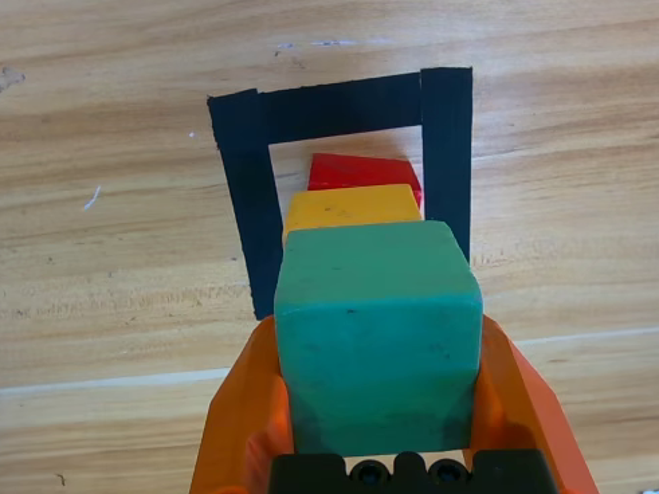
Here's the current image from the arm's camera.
A gripper closing on the green cube at (379, 301) needs an opening of about 42 millimeters.
Of the yellow cube at (361, 204) and the green cube at (379, 301), the more distant from the viewpoint is the yellow cube.
A string stretched from the yellow cube at (361, 204) to the green cube at (379, 301) would measure 62 millimeters.
